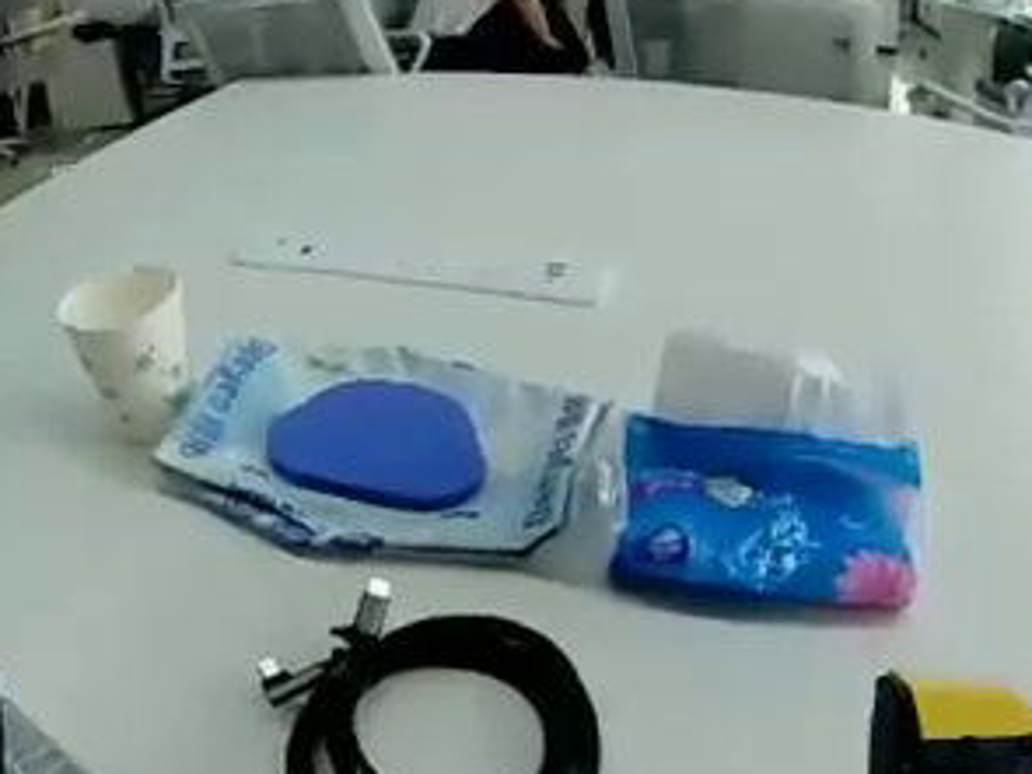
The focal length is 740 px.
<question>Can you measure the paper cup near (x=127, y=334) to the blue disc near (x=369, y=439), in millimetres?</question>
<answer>139 millimetres</answer>
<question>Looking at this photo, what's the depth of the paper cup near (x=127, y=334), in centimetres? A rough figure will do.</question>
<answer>37 centimetres</answer>
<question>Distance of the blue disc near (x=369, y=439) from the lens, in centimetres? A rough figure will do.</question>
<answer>38 centimetres</answer>
